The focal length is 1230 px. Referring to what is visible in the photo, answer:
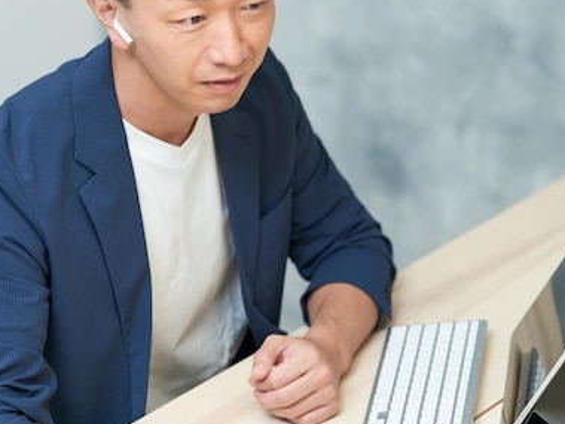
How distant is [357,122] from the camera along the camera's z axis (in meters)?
3.15

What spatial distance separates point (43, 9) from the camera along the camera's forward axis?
10.8 ft

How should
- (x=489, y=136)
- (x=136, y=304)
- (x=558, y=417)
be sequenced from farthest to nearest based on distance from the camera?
(x=489, y=136), (x=136, y=304), (x=558, y=417)

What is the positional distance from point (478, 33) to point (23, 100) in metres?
1.48

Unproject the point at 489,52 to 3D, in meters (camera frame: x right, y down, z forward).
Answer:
(0.48, -0.37, 2.84)

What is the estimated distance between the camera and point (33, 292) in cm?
152

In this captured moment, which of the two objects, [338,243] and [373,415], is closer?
[373,415]

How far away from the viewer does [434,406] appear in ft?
4.79

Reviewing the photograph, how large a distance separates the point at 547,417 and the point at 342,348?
0.31m

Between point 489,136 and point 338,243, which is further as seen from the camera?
point 489,136

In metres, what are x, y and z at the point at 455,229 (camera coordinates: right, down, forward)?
(0.44, 0.04, 3.10)

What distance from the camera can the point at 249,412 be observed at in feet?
4.94

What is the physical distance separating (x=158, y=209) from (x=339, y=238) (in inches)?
12.2

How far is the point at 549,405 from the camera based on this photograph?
4.58 ft

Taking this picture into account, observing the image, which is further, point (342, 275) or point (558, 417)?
point (342, 275)

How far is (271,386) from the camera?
148 cm

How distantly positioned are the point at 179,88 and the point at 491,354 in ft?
1.72

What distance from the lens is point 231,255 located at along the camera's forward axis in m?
1.84

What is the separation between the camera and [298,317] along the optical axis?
3491 millimetres

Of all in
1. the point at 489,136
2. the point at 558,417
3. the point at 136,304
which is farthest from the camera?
the point at 489,136

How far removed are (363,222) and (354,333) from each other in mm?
317

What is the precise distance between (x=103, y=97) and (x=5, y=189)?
195 mm

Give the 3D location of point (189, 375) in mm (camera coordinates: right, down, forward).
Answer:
(-142, 250, 1889)
